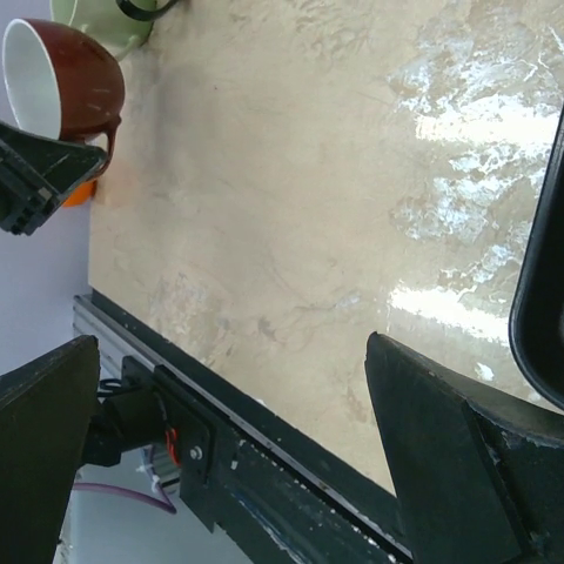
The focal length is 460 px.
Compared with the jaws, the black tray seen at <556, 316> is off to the right.
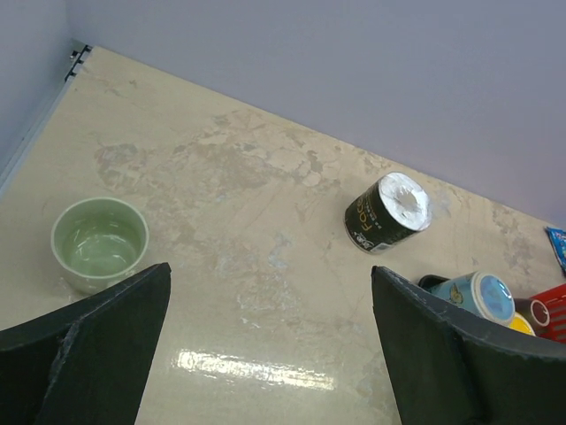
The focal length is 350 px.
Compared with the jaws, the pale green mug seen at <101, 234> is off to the left.
